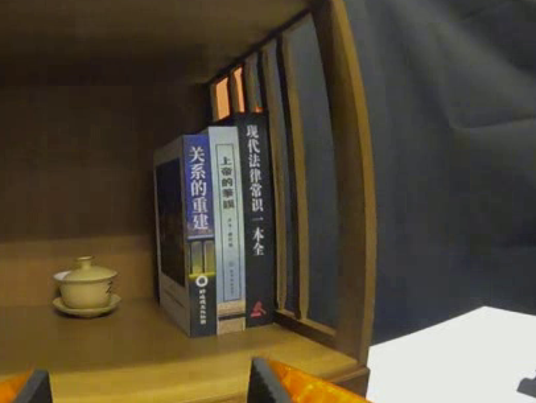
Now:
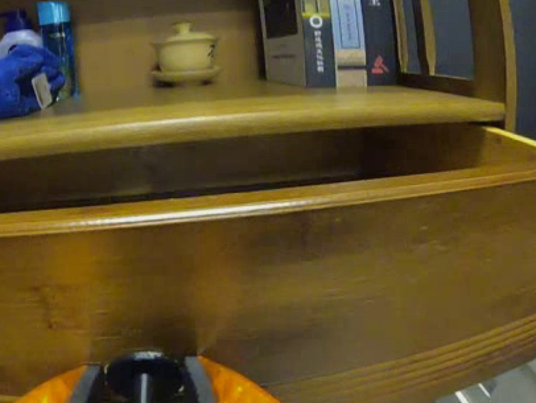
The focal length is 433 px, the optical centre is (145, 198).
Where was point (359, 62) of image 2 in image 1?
[239, 311]
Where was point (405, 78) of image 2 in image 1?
[281, 319]
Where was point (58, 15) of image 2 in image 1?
out of view
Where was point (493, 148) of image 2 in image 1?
hidden
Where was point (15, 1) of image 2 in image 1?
out of view
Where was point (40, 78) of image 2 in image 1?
out of view
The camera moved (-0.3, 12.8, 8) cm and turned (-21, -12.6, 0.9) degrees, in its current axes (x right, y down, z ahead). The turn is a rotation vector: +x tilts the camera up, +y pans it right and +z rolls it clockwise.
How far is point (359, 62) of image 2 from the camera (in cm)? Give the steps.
In image 1: (239, 311)
Lens distortion: too large to triangulate
Estimated depth ≈ 38.4 cm
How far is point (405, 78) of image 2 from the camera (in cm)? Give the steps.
In image 1: (281, 319)
Lens distortion: too large to triangulate
Estimated depth ≈ 37.3 cm
